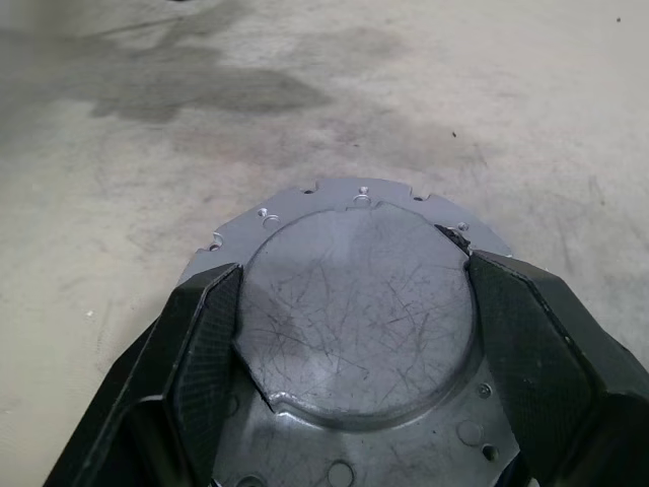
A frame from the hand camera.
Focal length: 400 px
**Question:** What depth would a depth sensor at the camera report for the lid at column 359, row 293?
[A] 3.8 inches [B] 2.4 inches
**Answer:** A

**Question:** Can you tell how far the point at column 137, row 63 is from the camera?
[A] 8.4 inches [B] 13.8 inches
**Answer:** A

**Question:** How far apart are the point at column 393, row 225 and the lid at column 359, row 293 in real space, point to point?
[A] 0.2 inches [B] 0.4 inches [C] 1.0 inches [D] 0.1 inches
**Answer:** C

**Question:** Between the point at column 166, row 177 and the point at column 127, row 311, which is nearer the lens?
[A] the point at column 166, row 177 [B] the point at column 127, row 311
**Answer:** B

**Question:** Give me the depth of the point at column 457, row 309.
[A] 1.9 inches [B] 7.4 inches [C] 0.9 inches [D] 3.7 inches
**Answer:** D

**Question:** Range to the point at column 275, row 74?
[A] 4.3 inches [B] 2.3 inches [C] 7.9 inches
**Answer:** C

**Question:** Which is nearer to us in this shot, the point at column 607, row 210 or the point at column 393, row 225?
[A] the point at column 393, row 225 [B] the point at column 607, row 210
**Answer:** A

